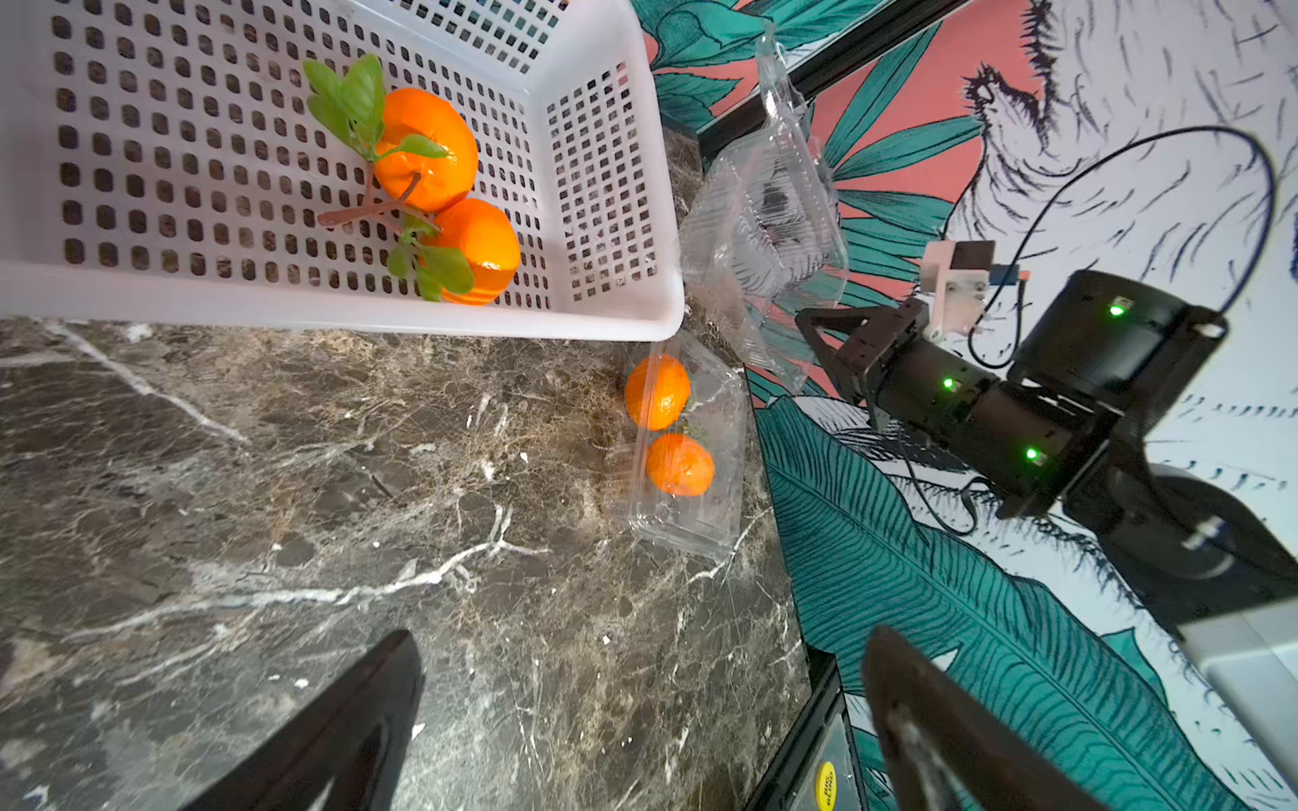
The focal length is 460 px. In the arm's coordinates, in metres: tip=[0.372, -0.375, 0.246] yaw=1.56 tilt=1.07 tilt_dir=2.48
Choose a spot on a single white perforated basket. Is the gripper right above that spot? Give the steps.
Single white perforated basket: pixel (281, 298)
Where the gripper would land: (321, 590)
Offset right in the picture: about -0.056 m
Offset up in the picture: about 0.097 m
Picture right, in the arm's axes = (cos(yaw), sin(yaw)) = (cos(1.56), sin(1.56)) = (0.011, 1.000)
Picture up, in the arm's axes = (-sin(yaw), cos(yaw)) = (-1.000, 0.011)
Move = offset right * picture right + offset up * picture up = -0.056 * (0.011, 1.000) + 0.097 * (-1.000, 0.011) = (-0.098, -0.055) m
New position = tip + move = (0.372, -0.375) + (-0.098, -0.055) = (0.274, -0.430) m
Length of the move = sqrt((-0.098)^2 + (-0.055)^2) = 0.112 m
Lined up (within 0.02 m)? 0.112 >= 0.02, so no
